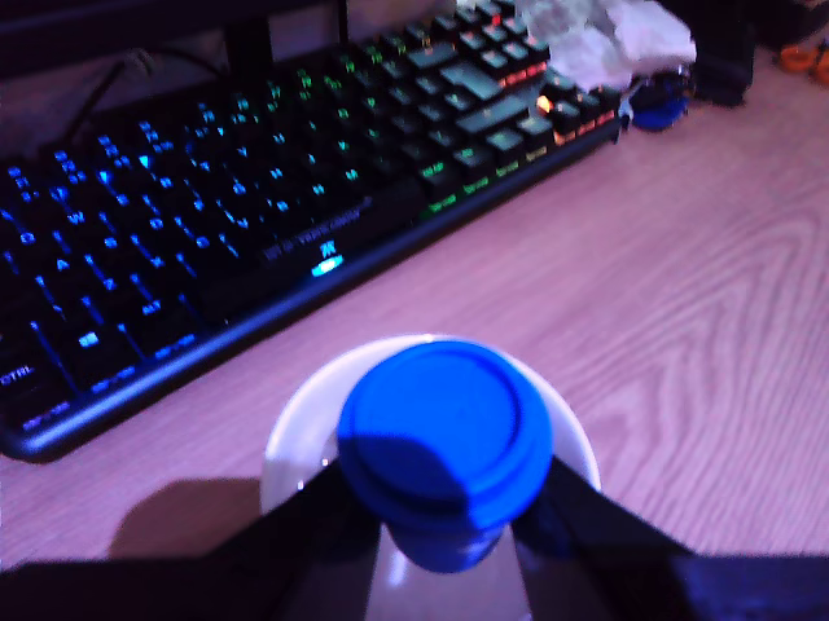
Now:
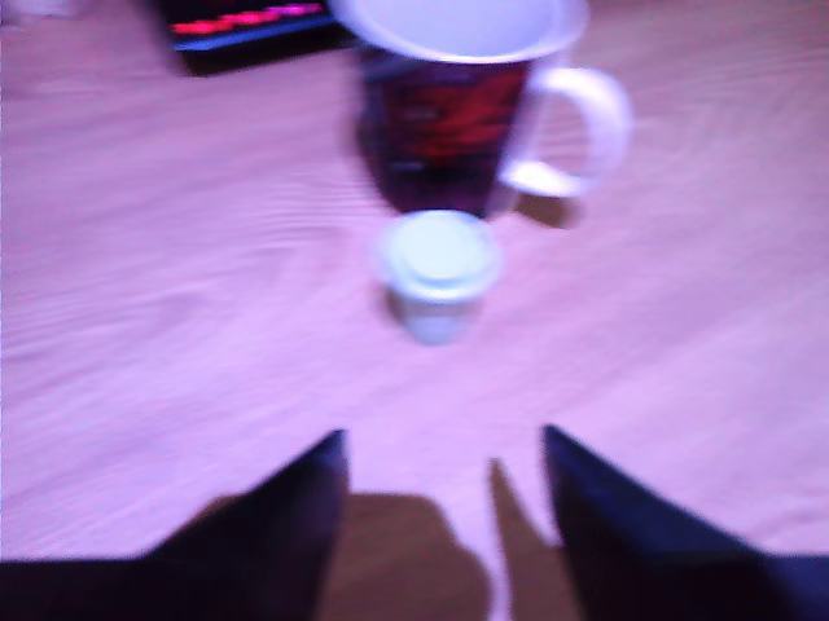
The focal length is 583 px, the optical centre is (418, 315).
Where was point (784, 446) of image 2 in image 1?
out of view
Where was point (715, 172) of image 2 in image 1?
[711, 468]
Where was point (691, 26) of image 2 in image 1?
[614, 231]
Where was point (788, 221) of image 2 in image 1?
[808, 530]
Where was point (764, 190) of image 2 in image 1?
[769, 484]
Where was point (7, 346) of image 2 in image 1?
out of view
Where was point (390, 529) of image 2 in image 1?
out of view
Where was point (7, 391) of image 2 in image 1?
out of view
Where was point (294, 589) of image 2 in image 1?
on the gripper
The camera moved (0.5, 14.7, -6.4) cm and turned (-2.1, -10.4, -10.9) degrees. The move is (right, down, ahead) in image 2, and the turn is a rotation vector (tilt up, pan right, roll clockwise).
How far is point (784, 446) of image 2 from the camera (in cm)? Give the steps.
Same point in image 1: out of view, so can't triangulate
Depth by eye ≈ 19.7 cm
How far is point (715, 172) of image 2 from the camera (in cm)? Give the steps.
Same point in image 1: (711, 468)
Lens distortion: small
With the camera's turn undone = (711, 468) rotated by (2.1, 10.4, 10.9) degrees = (816, 530)
Parallax in y = 530 − 172 = 358 px
Pixels from centre = 530 − 315 = 215 px
Depth = (focal length × move down − pixels from centre × move ahead) ÷ parallax = (583 × 14.7 − 215 × (-6.4)) ÷ 358 = (8570.1 − (-1376)) ÷ 358 = 9946.1 ÷ 358 = 27.8 cm
